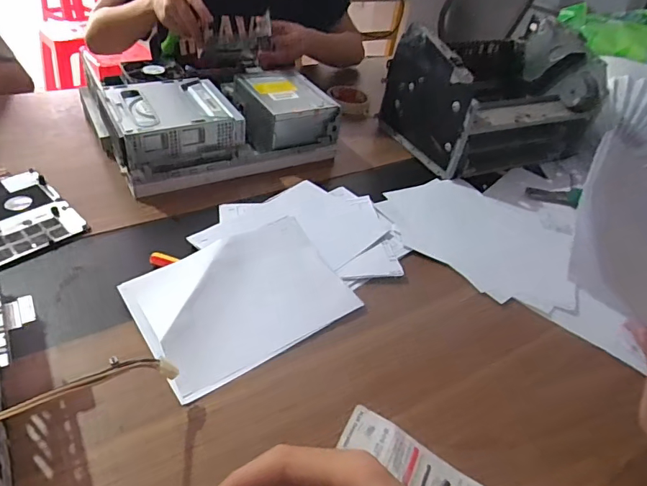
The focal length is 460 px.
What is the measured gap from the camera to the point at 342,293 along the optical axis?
1.670ft

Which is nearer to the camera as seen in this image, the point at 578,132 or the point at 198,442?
the point at 198,442

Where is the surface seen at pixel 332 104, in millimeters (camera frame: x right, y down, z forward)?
(14, -216, 706)

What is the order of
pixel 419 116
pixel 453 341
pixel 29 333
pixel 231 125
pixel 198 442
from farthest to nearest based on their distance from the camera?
1. pixel 419 116
2. pixel 231 125
3. pixel 453 341
4. pixel 29 333
5. pixel 198 442

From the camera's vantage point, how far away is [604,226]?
0.565 metres

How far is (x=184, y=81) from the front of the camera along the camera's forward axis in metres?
0.698

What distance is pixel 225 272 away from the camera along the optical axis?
48.6cm

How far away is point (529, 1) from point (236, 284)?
181.4 cm

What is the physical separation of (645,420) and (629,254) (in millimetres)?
215

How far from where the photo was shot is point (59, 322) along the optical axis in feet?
1.432

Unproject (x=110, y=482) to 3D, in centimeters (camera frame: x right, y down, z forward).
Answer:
(-16.1, 18.0, 34.3)

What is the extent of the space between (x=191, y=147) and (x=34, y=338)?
0.309m

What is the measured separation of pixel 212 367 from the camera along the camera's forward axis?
16.43 inches

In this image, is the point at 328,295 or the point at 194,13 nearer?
the point at 328,295

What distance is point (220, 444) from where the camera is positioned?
0.376m

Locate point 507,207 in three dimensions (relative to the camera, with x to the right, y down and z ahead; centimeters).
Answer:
(27.9, -5.6, 71.6)

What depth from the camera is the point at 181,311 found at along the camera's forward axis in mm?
439

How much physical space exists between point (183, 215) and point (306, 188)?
181 mm

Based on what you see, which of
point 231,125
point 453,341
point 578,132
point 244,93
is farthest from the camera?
point 578,132

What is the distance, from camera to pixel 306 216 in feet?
2.002

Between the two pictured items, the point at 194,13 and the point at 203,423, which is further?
the point at 194,13

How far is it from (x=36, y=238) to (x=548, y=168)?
83.5cm

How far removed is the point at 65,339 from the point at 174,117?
0.319 meters
